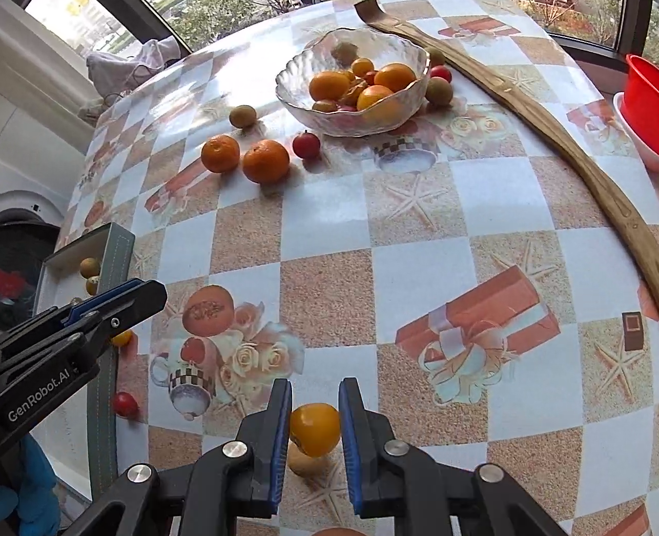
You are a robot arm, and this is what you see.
Input: Which sits in front relative to the camera, the point at (x=127, y=305) or the long wooden shoehorn near (x=551, y=129)?
Output: The point at (x=127, y=305), it seems.
Input: Which sits in front relative to the camera, the yellow tomato near (x=315, y=429) or the point at (x=81, y=312)?
Output: The yellow tomato near (x=315, y=429), it seems.
Input: Which sits in front relative to the camera, the point at (x=572, y=223) or the point at (x=74, y=225)?
Output: The point at (x=572, y=223), it seems.
Input: Which sits in front relative to the camera, the point at (x=169, y=374) or the point at (x=232, y=499)?
Output: The point at (x=232, y=499), it seems.
Input: What depth does the camera see the point at (x=118, y=434) at in cm?
Output: Depth: 22.3 centimetres.
Input: How far is it from the yellow tomato near (x=315, y=429) over to the long wooden shoehorn near (x=551, y=129) in cm?
Output: It comes to 26.4 centimetres.
Input: What's the distance between the point at (x=74, y=225) and the point at (x=232, y=499) in cm?
Output: It comes to 52.5 centimetres.
